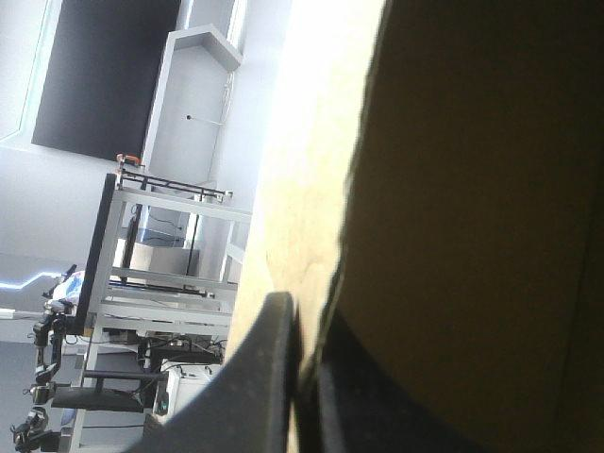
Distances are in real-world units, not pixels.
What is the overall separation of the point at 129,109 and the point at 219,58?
1.507 meters

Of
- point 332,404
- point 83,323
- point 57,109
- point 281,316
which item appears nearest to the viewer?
point 332,404

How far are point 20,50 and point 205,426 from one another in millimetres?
5913

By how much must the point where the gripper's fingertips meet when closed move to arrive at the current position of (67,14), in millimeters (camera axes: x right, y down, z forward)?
(-2536, -2109, 5061)

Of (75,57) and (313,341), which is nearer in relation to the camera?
(313,341)

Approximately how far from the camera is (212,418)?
0.066m

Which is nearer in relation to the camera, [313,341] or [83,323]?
[313,341]

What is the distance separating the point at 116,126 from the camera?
210.89 inches

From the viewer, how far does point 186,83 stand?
605.9 cm

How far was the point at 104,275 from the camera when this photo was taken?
2635 millimetres

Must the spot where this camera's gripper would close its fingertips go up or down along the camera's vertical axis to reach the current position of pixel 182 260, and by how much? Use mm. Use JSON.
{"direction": "down", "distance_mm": 670}

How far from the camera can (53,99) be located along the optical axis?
5.102m

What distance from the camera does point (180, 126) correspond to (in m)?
6.016

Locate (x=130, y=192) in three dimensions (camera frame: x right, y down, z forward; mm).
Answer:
(-960, -60, 2685)

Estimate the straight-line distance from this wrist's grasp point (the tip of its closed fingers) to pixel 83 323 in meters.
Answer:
2.751

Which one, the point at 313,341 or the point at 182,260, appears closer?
the point at 313,341

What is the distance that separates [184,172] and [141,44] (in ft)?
5.171

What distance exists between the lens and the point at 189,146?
19.824ft

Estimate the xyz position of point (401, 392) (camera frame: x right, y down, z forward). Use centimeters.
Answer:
(1.6, 3.0, 7.4)

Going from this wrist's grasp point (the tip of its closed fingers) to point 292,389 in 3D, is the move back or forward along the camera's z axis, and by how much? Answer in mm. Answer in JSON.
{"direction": "back", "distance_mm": 25}

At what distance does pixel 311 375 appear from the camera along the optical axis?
3.51 inches

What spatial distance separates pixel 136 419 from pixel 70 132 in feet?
10.468

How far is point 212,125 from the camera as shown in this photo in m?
6.196

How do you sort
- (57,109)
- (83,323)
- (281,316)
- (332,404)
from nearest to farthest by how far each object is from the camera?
(332,404) → (281,316) → (83,323) → (57,109)

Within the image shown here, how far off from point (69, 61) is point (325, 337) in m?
5.883

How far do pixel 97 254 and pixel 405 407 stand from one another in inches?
108.89

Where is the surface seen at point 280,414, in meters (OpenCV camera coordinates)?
(-0.003, 0.031, 0.068)
